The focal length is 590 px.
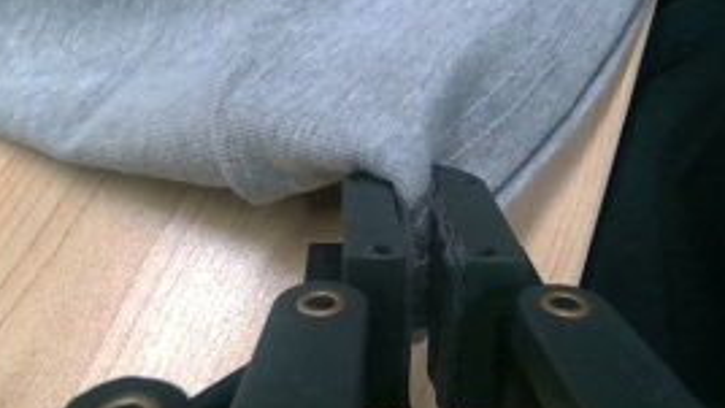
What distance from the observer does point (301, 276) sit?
5.01 inches

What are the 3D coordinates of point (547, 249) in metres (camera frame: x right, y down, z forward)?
(0.042, 0.010, 0.131)

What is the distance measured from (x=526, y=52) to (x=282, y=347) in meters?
0.094

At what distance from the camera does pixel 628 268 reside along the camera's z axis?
147 millimetres

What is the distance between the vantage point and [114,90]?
0.435 ft

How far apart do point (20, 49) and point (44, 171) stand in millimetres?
30

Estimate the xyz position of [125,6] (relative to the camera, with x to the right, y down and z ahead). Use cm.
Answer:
(-5.8, -4.8, 14.5)

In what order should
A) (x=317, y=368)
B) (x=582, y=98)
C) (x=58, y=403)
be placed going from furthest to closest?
(x=582, y=98), (x=58, y=403), (x=317, y=368)

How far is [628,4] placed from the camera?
148 millimetres

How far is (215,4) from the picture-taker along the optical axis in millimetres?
147

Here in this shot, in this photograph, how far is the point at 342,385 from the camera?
0.060 metres

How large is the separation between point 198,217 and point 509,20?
0.269 feet

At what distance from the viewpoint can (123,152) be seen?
0.126 meters

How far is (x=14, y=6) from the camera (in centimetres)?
14.4

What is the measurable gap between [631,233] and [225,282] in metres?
0.104

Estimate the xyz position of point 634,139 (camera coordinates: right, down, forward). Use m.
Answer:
(0.080, -0.019, 0.172)

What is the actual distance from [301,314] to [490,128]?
7.0cm

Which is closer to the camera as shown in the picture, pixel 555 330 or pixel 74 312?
pixel 555 330

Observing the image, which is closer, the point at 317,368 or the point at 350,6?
the point at 317,368

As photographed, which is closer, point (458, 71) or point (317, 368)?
point (317, 368)

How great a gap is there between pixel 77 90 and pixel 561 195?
0.367 feet

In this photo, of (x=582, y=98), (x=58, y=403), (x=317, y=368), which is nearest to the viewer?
(x=317, y=368)

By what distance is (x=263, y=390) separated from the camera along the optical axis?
60 millimetres
